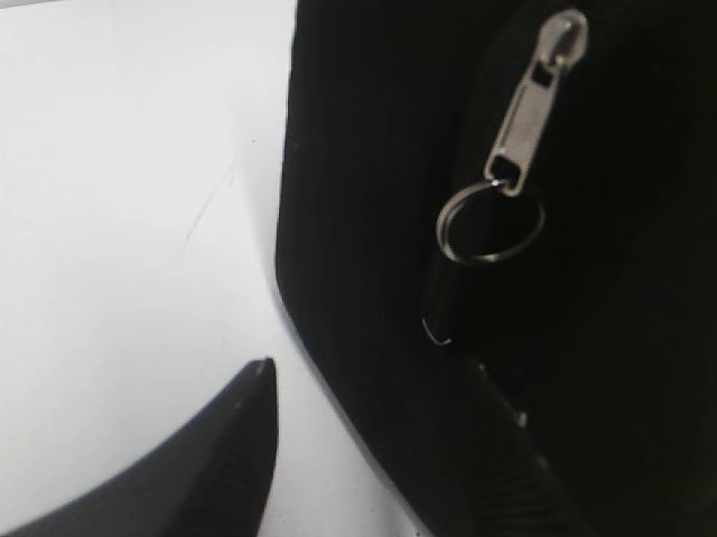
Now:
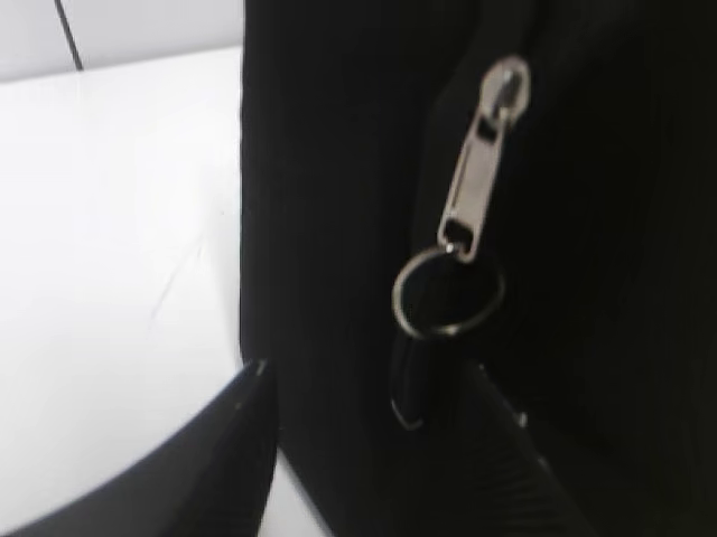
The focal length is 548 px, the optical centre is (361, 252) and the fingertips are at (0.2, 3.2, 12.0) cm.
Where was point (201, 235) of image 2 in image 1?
[233, 163]
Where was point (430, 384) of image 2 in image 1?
[463, 308]
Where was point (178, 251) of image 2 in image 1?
[211, 174]
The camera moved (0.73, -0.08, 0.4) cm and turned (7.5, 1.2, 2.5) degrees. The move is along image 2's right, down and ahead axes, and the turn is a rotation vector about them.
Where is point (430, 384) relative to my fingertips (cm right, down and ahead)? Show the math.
Same point in image 1: (463, 308)
Lens distortion: small
With the camera's turn undone = (463, 308) rotated by (-7.5, -1.2, -2.5) degrees = (457, 377)
Parallax in x = 457 - 430 = 27 px
Pixels from centre = 457 - 361 = 96 px
Depth = (focal length · move right - pixels from centre · move ahead) / parallax = (548 · 0.73 - 96 · 0.4) / 27 = (400.04 - 38.4) / 27 = 361.64 / 27 = 13.4 cm
Right of the camera = (x - centre x) · depth / focal length = (430 - 361) · 13.4 / 548 = 1.7 cm
Down from the camera = (y - centre y) · depth / focal length = (384 - 252) · 13.4 / 548 = 3.2 cm
Offset = (right, down, depth) - fingertips = (1.7, 3.2, 13.4) - (0.2, 3.2, 12.0) = (1.5, 0.0, 1.4) cm
If I closed now, would that point be between the fingertips? maybe
